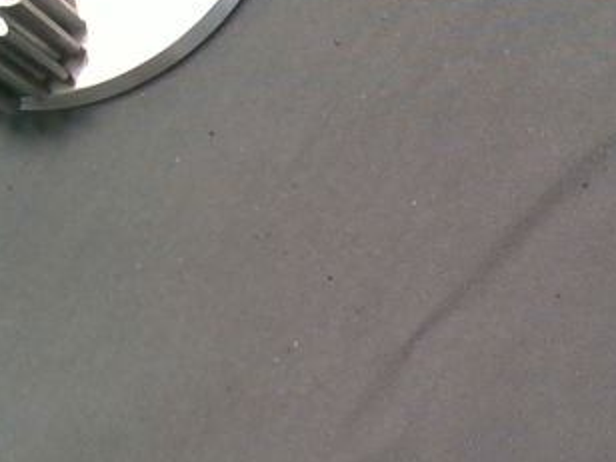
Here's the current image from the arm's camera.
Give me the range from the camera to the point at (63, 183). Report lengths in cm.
Approx. 22.4 cm.

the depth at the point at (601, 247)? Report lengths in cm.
Approx. 18.3 cm.

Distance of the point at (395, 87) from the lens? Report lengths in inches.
Approx. 8.2 in.

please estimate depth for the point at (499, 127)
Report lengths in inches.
Approx. 7.8 in.

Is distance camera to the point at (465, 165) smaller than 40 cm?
Yes.

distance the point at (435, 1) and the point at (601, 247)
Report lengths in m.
Approx. 0.080 m.

